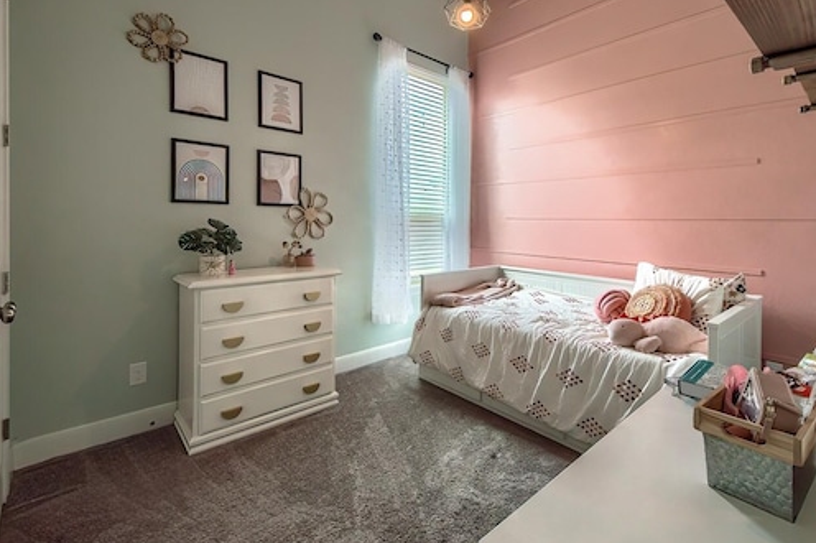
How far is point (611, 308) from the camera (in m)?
2.523
